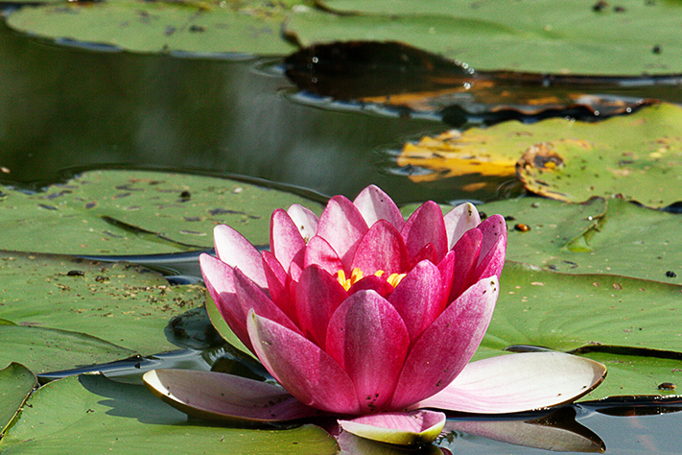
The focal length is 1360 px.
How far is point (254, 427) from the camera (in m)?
0.410
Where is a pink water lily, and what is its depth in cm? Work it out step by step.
Location: (370, 321)
Opposite edges: (148, 374), (604, 371)
Apparent span = √((604 − 148)² + (374 − 371)²) = 456 px
Real span ≈ 13.5 cm
Distance from the camera = focal length × real span ÷ apparent span = 1360 × 13.5 ÷ 456 = 40.3 cm
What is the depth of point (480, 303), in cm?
38.8
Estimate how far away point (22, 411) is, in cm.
39.9
